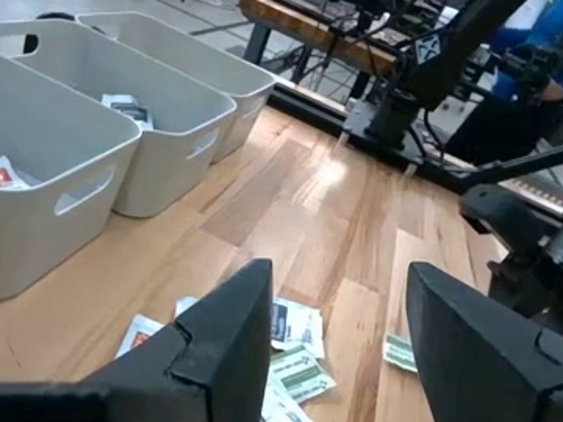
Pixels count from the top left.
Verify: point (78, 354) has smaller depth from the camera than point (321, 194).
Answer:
Yes
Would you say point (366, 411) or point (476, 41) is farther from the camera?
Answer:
Point (476, 41) is further away.
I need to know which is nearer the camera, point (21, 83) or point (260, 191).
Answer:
Point (21, 83) is nearer.
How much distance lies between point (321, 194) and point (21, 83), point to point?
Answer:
I get 0.318 m.
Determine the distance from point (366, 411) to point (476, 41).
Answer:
I get 0.493 m.
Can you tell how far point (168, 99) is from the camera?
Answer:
Estimated at 0.487 m.
